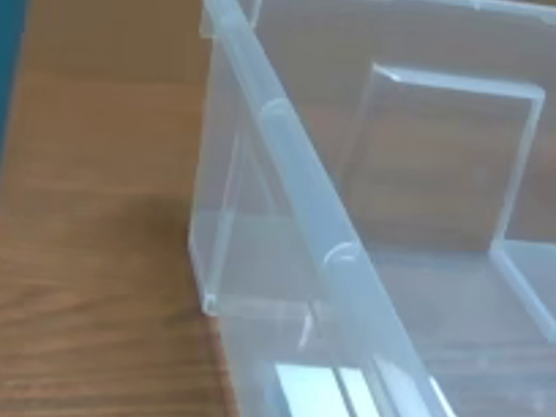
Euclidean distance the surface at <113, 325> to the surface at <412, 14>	0.20 m
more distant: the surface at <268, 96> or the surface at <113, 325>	the surface at <113, 325>
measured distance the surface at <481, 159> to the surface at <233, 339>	0.18 m
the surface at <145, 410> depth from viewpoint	0.34 m
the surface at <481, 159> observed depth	0.48 m
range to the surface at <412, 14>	0.43 m
